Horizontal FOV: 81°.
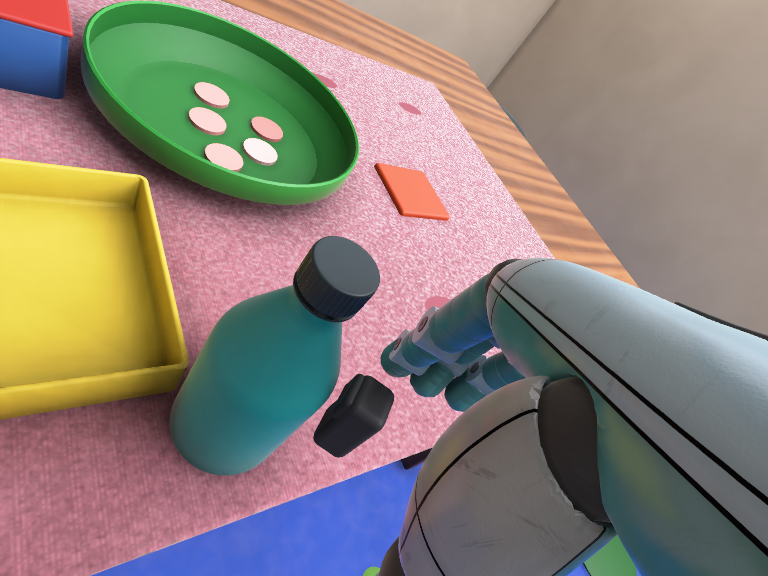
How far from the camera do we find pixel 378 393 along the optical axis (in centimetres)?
23.1

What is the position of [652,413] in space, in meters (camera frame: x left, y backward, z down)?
(-0.040, -0.067, 0.019)

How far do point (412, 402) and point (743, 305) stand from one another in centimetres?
223.1

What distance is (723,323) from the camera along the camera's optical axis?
0.086 meters

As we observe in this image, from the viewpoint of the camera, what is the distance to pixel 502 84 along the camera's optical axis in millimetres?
2880

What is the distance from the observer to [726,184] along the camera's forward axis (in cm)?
200.5

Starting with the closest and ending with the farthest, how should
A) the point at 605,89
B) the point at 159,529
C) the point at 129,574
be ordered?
the point at 159,529, the point at 129,574, the point at 605,89

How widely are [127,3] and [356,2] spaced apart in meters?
2.050

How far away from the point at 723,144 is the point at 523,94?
45.25 inches

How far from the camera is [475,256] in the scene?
58.2cm

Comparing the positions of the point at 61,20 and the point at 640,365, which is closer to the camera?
the point at 640,365

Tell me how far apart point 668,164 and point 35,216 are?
2542mm

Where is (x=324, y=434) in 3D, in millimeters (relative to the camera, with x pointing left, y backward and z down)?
(32, -239, 78)

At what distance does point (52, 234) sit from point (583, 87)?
277.7 cm

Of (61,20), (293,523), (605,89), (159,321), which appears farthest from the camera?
(605,89)

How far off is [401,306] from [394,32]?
781mm

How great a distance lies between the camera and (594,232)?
90.2 cm

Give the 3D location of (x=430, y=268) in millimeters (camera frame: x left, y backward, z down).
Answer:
(-53, -511, -22)

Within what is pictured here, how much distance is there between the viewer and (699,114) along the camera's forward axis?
2.075 m

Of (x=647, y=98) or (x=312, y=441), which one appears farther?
(x=647, y=98)

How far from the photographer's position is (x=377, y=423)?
221 millimetres

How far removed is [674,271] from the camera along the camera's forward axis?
2.170 metres

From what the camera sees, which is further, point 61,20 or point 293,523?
point 293,523
